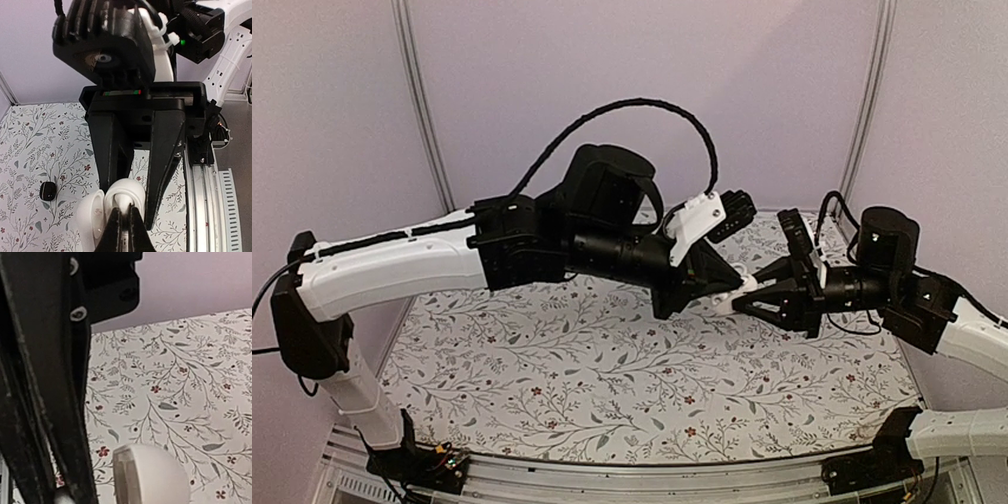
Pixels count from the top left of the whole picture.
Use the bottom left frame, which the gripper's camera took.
The camera sees point (96,347) at a depth of 752 mm.
From the viewpoint of this photo, point (60,330) is 76 mm away.
Seen from the camera, point (75,353) lies at a depth of 117 mm.
Given point (122,342) and point (221,291), the farther one from the lens is point (221,291).
The z-distance from the camera to point (128,351) is 728 mm.
